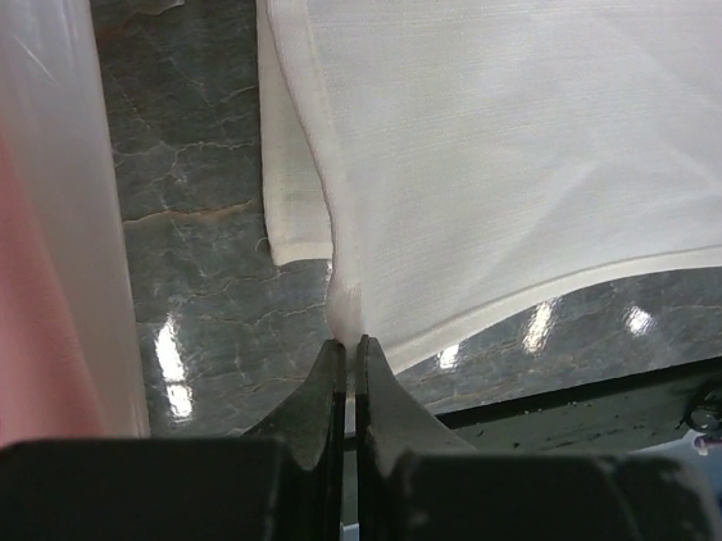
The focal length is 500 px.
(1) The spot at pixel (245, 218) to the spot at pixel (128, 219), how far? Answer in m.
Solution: approx. 0.044 m
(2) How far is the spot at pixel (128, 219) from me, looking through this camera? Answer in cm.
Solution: approx. 19.3 cm
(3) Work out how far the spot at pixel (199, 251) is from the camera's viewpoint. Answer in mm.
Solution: approx. 211 mm
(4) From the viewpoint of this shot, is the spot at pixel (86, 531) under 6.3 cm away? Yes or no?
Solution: yes
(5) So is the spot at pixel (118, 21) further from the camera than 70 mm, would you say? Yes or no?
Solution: yes
